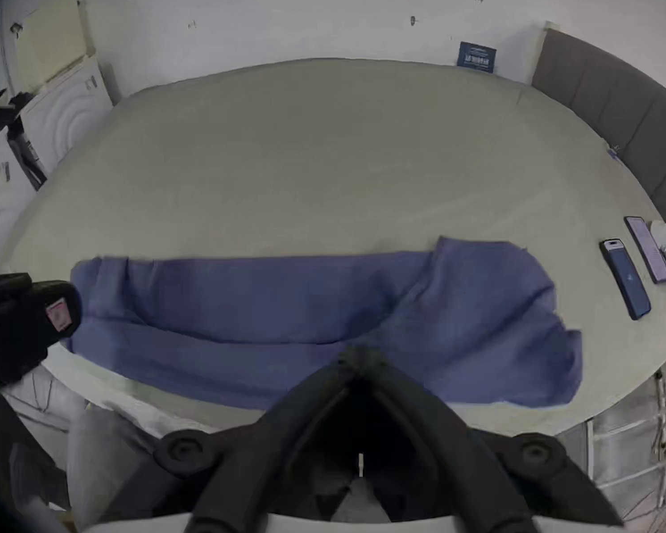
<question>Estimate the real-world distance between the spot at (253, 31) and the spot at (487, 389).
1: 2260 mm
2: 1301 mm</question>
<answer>2: 1301 mm</answer>
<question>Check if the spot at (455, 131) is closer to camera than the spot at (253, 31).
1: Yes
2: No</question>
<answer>1: Yes</answer>
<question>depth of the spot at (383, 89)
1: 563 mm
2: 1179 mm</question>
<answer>1: 563 mm</answer>
